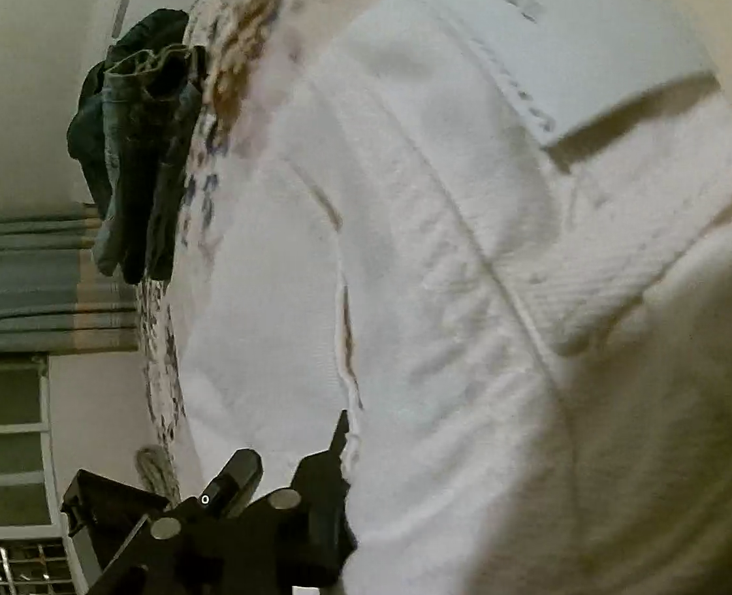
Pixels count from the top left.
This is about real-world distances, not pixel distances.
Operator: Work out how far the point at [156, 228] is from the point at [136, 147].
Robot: Approximately 0.158 meters.
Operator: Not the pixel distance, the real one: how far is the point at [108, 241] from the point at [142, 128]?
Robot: Approximately 0.235 meters.
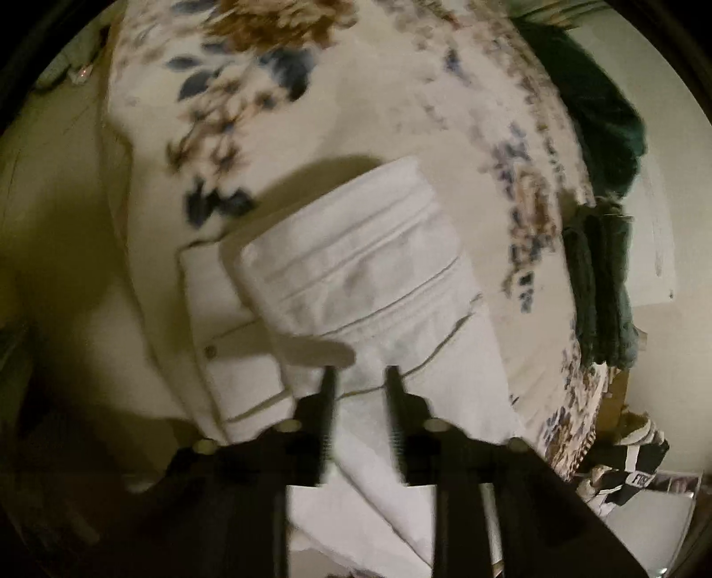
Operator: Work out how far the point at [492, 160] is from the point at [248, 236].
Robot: Approximately 0.256 meters.
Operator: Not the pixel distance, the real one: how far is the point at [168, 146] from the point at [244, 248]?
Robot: Approximately 0.093 meters.
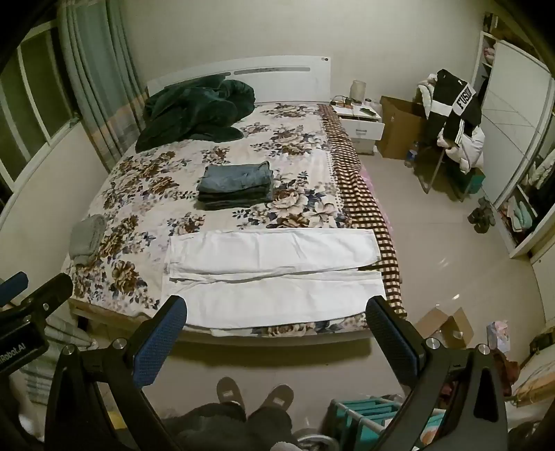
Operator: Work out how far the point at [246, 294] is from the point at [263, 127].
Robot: Approximately 1.196 meters.
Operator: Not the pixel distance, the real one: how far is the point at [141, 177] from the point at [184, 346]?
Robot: Approximately 1.071 meters.
